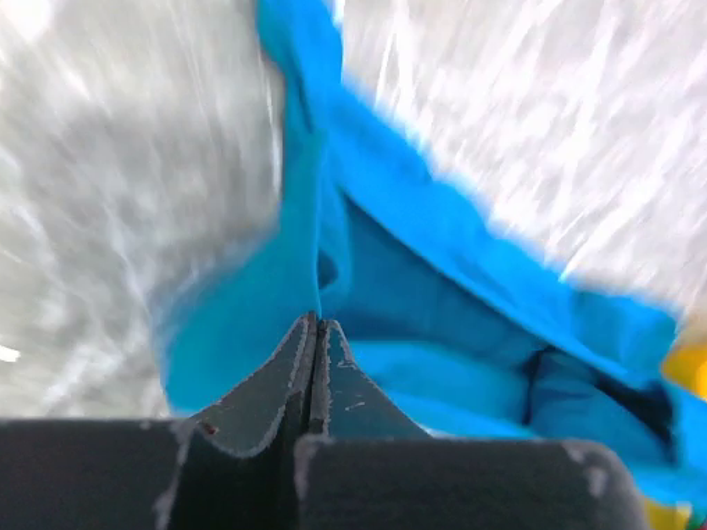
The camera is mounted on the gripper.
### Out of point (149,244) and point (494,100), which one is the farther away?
Point (494,100).

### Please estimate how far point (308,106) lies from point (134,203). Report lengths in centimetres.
Approximately 10.4 cm.

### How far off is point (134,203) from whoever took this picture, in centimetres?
Approximately 26.1 cm.

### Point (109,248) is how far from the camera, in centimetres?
Approximately 25.8 cm.

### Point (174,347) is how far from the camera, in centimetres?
Approximately 28.1 cm.

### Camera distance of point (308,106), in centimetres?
Approximately 29.3 cm.

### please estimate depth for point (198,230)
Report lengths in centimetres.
Approximately 28.1 cm.

